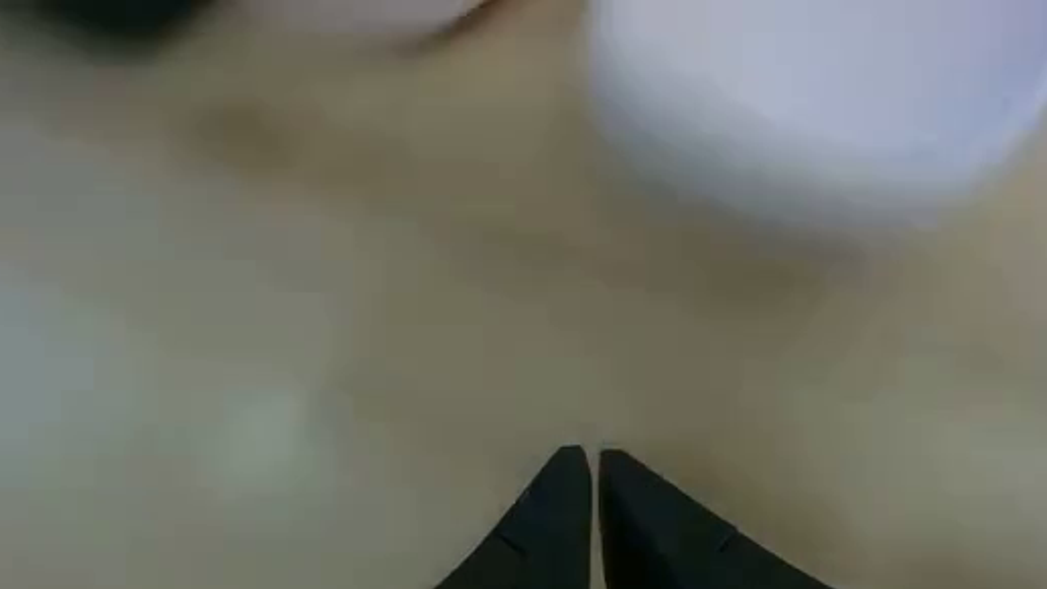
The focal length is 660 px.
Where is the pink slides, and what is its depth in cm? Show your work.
Position in the image: (832, 92)
Edge pixels: (601, 111), (1043, 111)
Size in pixels = 1043 − 601 = 442 px
Actual size ≈ 8.3 cm
Depth = focal length × actual size ÷ size in pixels = 660 × 8.3 ÷ 442 = 12.4 cm
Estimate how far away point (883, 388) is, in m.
0.118
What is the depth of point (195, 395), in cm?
15.1
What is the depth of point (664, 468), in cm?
12.4
